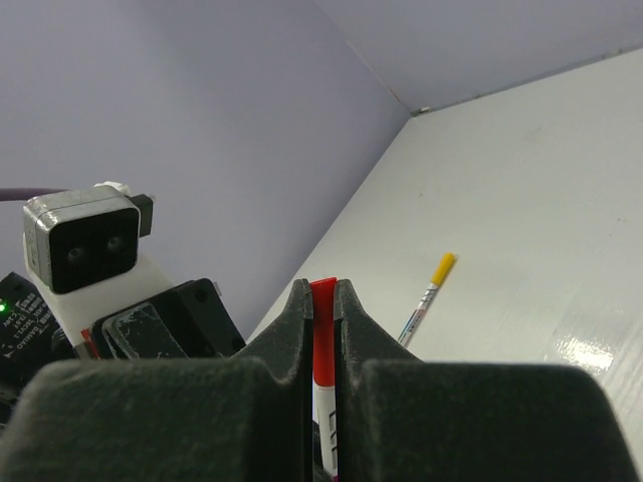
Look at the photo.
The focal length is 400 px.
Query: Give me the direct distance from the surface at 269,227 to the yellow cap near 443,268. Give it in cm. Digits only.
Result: 42.4
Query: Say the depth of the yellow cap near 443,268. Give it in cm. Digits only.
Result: 45.2
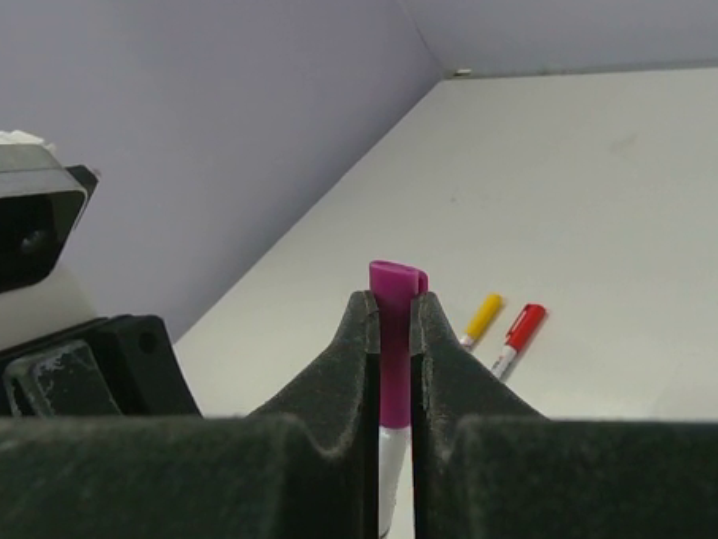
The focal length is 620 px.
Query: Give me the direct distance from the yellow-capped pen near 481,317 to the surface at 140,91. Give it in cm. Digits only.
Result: 47.5
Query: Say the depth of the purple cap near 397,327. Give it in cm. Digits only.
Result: 11.9
